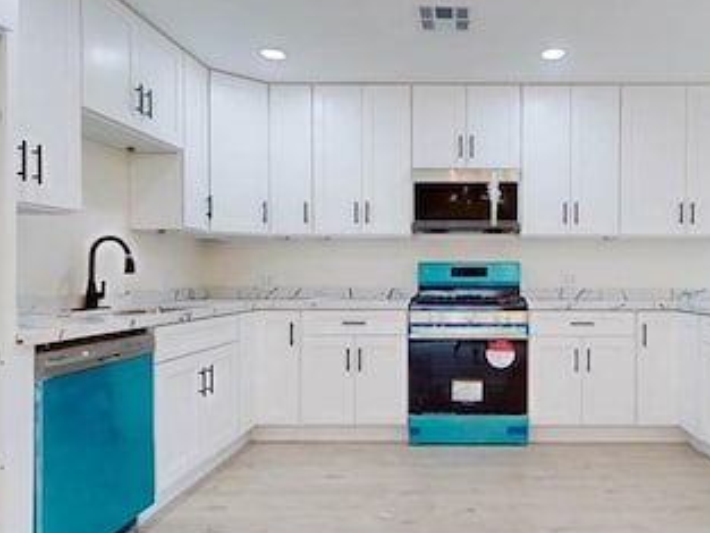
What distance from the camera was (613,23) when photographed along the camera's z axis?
9.65ft

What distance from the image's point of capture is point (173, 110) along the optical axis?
12.2ft

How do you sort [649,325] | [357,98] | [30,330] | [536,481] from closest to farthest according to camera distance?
[30,330], [536,481], [649,325], [357,98]

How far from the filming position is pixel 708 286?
3.98 metres

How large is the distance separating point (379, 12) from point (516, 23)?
69cm

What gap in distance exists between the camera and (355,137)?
427cm

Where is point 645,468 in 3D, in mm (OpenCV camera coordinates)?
(1612, 1126, 3104)

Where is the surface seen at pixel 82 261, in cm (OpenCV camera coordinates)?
(-132, -2, 346)

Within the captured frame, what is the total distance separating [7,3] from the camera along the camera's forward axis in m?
2.05

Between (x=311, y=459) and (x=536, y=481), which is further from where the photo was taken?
(x=311, y=459)

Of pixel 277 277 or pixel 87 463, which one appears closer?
pixel 87 463

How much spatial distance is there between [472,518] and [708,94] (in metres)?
3.17

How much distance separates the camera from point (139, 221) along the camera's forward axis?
3.94 meters

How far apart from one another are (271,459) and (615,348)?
220 cm

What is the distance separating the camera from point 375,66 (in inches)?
152

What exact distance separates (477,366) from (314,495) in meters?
1.29

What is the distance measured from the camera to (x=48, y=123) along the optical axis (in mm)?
2672

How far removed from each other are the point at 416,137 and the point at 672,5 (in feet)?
6.14

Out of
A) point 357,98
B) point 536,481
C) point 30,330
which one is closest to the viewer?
point 30,330

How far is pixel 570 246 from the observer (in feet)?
13.9

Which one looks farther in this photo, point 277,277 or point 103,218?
point 277,277

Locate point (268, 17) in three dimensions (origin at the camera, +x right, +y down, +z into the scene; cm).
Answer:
(-39, -125, 325)

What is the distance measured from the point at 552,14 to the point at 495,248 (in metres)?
1.83
